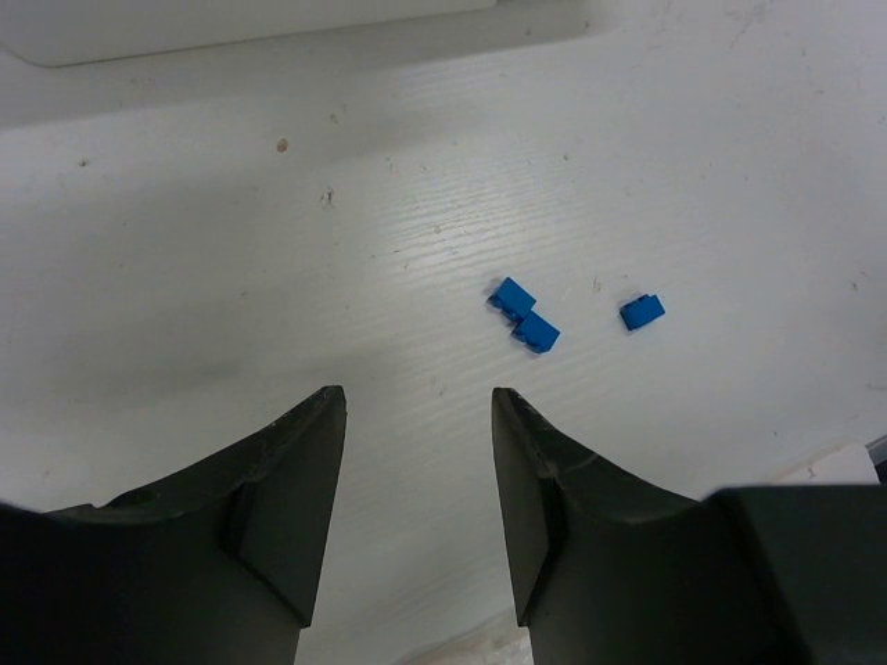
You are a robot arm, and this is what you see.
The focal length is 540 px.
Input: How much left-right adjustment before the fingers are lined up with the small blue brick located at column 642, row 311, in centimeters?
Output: right by 9.1 cm
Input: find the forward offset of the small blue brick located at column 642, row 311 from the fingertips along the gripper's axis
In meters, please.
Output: 0.075 m
